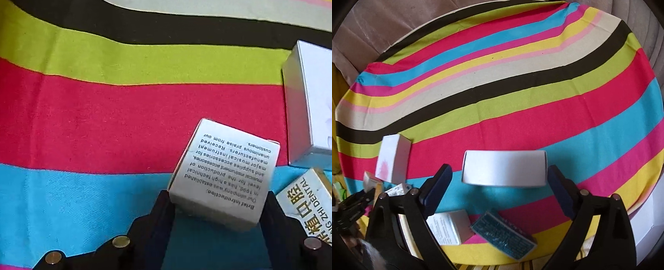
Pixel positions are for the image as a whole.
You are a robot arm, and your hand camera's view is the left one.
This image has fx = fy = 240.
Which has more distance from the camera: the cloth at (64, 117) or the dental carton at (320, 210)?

The cloth.

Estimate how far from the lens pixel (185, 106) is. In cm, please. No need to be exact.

~17 centimeters.

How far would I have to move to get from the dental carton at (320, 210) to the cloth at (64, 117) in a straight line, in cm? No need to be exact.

~17 centimeters.

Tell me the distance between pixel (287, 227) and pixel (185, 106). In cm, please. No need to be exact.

~11 centimeters.

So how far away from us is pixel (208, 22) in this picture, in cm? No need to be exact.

~21 centimeters.

